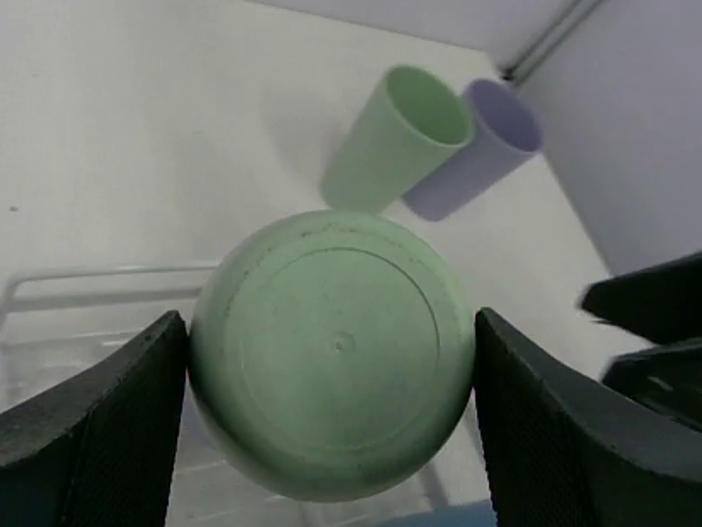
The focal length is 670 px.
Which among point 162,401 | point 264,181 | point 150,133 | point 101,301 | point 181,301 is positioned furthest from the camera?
point 264,181

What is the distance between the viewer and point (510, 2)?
2.769 feet

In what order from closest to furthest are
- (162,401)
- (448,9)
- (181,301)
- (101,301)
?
1. (162,401)
2. (101,301)
3. (181,301)
4. (448,9)

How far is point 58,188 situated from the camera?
46.6 centimetres

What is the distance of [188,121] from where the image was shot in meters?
0.562

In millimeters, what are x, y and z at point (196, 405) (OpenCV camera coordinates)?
(-30, 27, 129)

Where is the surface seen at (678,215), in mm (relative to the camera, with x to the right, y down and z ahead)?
(391, -57, 801)

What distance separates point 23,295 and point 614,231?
2.336 ft

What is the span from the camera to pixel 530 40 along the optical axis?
924 mm

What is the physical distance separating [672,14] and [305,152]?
499 millimetres

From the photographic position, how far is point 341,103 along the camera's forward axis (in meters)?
0.685

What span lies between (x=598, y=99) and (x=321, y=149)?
1.446 ft

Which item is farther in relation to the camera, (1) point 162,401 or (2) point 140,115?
(2) point 140,115

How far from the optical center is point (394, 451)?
0.124 meters

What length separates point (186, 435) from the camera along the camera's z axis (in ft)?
1.392

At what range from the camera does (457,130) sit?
0.557 metres

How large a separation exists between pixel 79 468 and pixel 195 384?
0.045m

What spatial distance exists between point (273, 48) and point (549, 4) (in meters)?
0.410

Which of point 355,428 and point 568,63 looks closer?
point 355,428

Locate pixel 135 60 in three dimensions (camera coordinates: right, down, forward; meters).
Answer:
(-0.187, -0.176, 0.568)

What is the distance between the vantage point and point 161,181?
0.515 m

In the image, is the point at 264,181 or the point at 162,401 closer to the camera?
the point at 162,401
